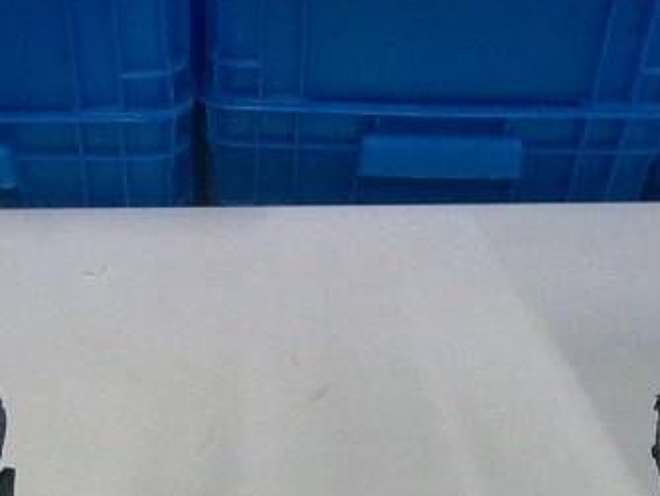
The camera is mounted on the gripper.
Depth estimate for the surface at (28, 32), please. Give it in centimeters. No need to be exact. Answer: 44 centimeters
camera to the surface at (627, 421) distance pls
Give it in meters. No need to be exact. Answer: 0.36 meters
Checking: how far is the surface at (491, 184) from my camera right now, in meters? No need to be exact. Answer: 0.55 meters
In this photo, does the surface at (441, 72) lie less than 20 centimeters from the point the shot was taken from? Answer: No
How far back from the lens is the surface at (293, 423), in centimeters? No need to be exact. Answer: 35 centimeters
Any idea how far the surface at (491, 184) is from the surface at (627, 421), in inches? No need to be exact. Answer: 9 inches
